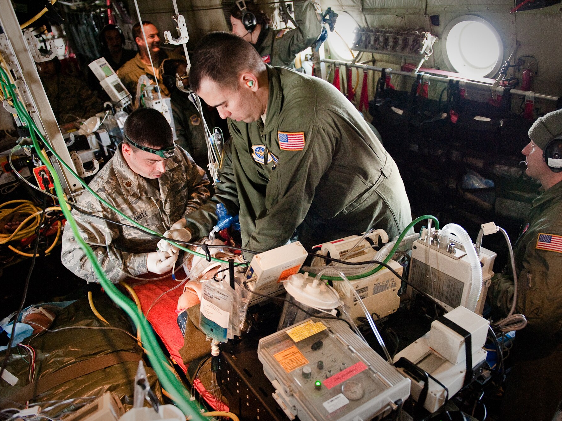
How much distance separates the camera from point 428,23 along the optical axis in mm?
4284

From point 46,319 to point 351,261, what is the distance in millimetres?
2021

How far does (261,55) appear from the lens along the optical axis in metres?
4.93

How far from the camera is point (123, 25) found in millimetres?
6859

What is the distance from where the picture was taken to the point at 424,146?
14.1ft

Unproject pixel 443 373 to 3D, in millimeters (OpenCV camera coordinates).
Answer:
(514, 514, 1193)

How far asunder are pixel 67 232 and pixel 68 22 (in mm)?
5615

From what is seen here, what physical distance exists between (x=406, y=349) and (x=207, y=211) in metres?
1.72

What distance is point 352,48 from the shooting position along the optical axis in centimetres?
525

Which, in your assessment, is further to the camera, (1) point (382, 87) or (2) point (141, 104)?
(1) point (382, 87)

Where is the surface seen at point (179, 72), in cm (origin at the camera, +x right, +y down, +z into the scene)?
(-123, -170, 474)

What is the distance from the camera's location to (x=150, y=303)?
2.49m

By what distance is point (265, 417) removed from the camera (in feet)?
3.91

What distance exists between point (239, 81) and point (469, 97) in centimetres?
313

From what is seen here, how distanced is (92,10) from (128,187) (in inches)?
235

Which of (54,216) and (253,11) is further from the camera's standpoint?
(253,11)

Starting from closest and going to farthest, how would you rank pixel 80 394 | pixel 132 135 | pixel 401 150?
1. pixel 80 394
2. pixel 132 135
3. pixel 401 150

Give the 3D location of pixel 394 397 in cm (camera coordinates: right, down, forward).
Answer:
(32, 53, 108)

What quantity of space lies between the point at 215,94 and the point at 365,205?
100 centimetres

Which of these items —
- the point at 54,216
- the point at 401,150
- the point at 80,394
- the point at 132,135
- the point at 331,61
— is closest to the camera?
the point at 80,394

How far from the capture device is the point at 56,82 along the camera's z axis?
5.03m

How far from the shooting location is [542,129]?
204 cm

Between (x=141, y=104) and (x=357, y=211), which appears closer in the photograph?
(x=357, y=211)
